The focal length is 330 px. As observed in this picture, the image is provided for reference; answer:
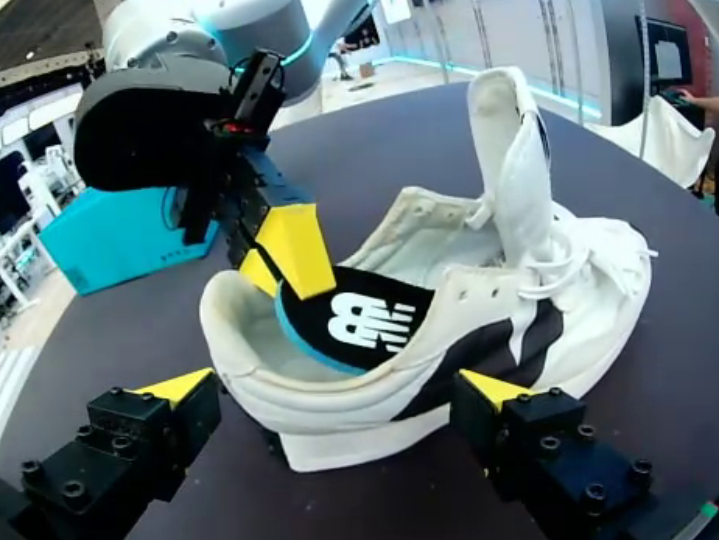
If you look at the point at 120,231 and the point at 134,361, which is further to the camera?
the point at 120,231

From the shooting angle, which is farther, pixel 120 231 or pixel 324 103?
pixel 324 103

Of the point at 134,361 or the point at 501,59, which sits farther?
the point at 501,59

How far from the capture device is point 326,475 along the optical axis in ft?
0.560

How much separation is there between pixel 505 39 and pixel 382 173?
176.45 inches

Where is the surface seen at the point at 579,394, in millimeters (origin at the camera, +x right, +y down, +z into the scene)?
(128, 73, 149)

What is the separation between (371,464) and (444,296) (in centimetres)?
11.6

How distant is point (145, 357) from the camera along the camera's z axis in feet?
0.928

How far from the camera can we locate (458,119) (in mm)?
586

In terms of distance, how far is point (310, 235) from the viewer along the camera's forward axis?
137 millimetres

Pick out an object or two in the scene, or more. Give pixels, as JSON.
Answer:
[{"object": "insole", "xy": [349, 321]}]

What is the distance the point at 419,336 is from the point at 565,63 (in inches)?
155.79

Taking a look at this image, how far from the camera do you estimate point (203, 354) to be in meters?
0.271

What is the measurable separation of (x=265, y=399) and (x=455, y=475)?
0.373 ft

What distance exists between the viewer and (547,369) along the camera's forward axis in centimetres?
14.4

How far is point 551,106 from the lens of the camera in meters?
2.779

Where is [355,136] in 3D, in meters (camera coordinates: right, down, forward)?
(-0.006, -0.275, 0.641)

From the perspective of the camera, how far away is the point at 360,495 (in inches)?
6.17
